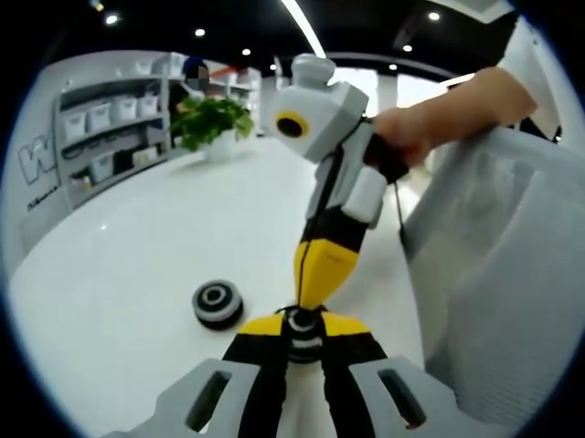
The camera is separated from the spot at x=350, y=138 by 13.4 centimetres.
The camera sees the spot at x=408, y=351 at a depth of 10.5 centimetres.
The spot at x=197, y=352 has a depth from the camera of 10.8 centimetres.
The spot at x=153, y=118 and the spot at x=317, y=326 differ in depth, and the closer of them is the spot at x=317, y=326.
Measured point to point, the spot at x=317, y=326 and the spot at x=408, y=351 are 7.5 centimetres apart.
